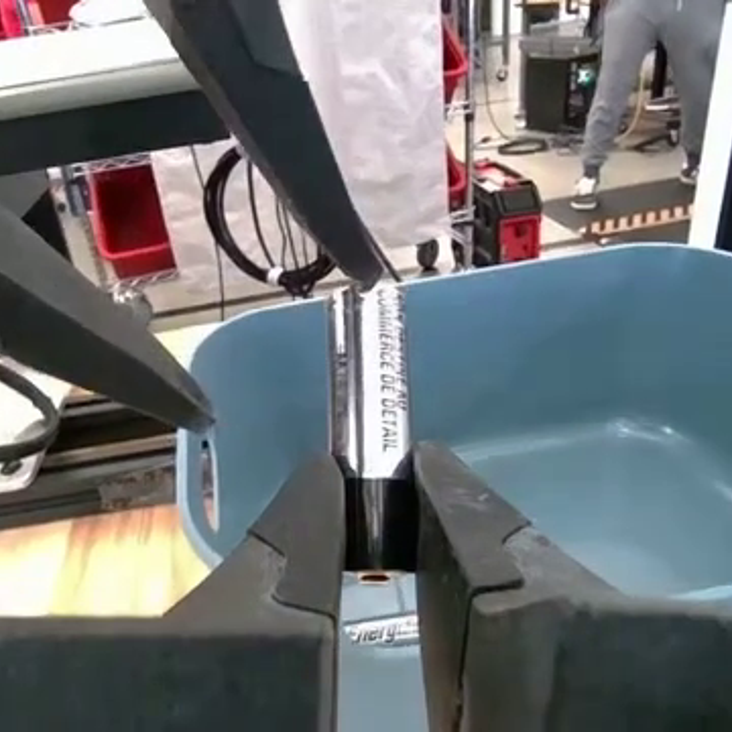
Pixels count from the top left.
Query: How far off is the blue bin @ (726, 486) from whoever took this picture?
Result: 24 cm, roughly.
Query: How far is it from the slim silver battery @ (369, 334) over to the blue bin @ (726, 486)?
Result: My estimate is 20 cm.
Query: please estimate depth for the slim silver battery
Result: Roughly 11 cm.
